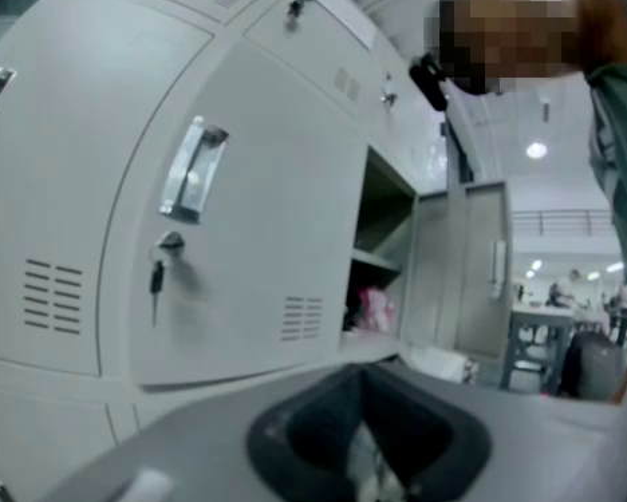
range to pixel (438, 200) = 46.8 cm
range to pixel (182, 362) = 18.7 cm
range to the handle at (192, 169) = 19.9 cm
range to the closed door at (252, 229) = 24.1 cm
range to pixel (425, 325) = 42.6 cm
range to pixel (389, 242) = 61.3 cm
